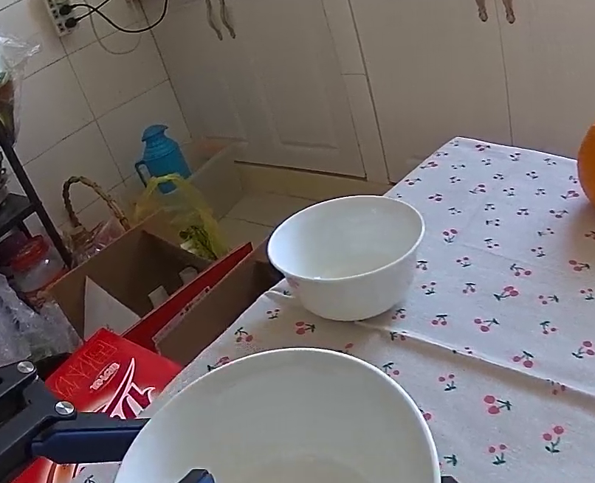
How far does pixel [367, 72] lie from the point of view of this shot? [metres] ~1.365 m
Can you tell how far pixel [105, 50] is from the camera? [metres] ~1.722 m
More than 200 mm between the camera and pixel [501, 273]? yes
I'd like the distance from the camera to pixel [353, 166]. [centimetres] ~159.8 cm
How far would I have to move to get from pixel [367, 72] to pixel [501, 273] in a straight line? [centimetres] ~107.1 cm
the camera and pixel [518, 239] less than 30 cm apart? no
